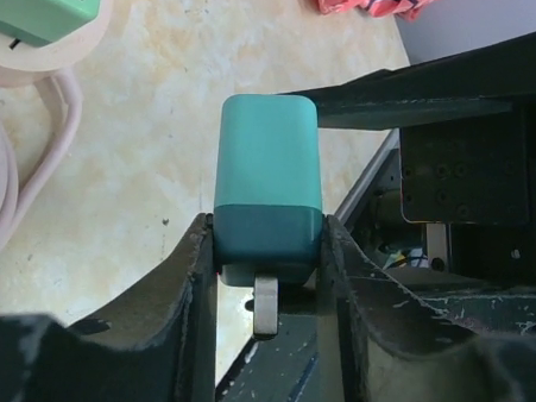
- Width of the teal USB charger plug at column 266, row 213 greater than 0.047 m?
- no
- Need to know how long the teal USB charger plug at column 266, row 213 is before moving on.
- approx. 0.046 m
